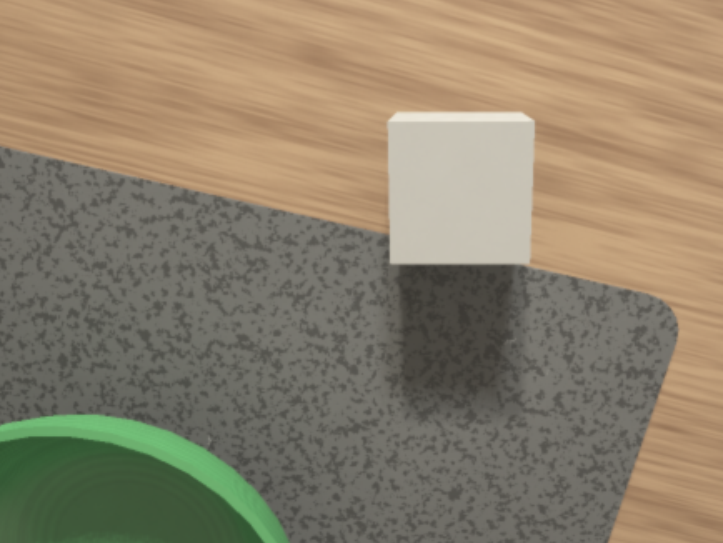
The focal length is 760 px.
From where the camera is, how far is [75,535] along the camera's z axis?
0.886 feet

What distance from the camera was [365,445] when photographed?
25.4cm

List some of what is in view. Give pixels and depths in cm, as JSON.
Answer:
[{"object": "block", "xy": [460, 187], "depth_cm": 19.3}]

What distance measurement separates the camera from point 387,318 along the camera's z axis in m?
0.242

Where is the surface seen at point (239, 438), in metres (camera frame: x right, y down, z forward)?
(-0.041, 0.056, 0.258)

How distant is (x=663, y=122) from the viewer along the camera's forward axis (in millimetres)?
218

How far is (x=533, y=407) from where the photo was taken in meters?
0.244

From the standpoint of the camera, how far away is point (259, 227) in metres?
0.238

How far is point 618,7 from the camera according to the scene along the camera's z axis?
212 mm

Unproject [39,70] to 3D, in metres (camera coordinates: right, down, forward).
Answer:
(-0.095, -0.059, 0.235)

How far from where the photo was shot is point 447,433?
250mm
